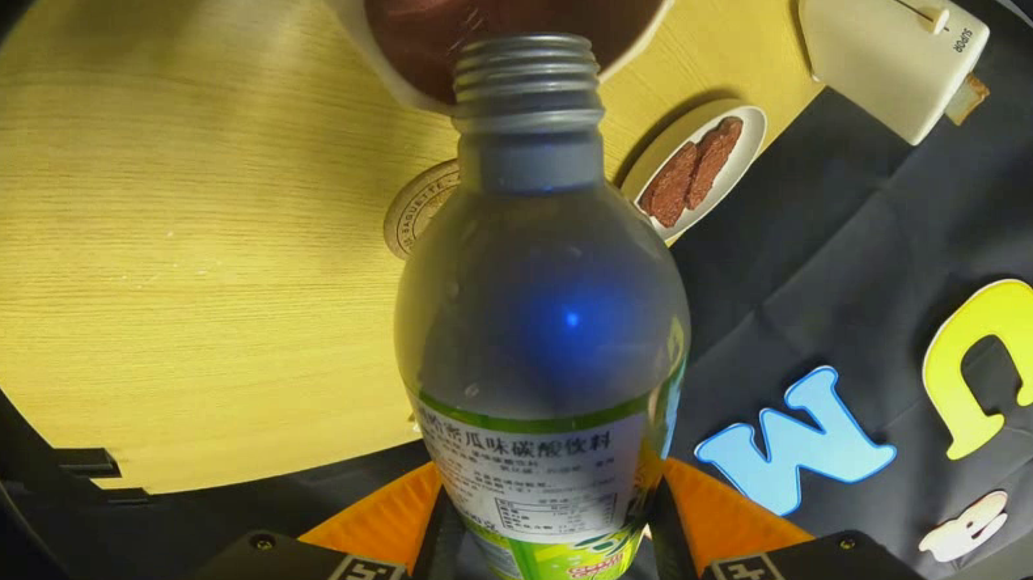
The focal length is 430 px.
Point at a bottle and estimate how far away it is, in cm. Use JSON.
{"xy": [542, 316], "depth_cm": 7.0}
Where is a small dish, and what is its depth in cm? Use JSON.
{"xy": [682, 132], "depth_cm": 35.3}
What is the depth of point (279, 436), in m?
0.424
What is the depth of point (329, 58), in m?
0.153
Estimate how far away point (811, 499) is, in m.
0.614
